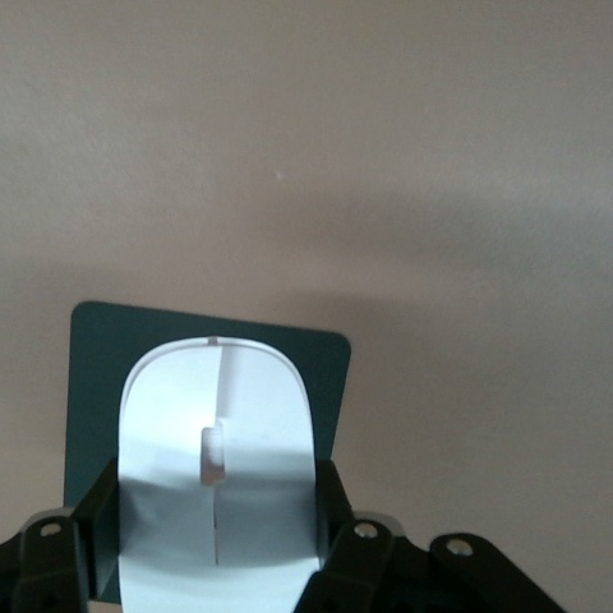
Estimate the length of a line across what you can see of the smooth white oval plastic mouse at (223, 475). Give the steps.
Actual span ≈ 5.3 cm
Edges: (119, 475), (313, 475)
Apparent span = 313 - 119 = 194 px
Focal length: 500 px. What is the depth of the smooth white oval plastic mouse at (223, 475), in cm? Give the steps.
Depth = focal length × actual span / apparent span = 500 × 5.3 / 194 = 13.7 cm
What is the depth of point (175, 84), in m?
0.26
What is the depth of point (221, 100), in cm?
25.7
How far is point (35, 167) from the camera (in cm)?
26.6
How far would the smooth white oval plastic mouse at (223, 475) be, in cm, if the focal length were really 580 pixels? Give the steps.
Depth = focal length × actual span / apparent span = 580 × 5.3 / 194 = 15.8 cm
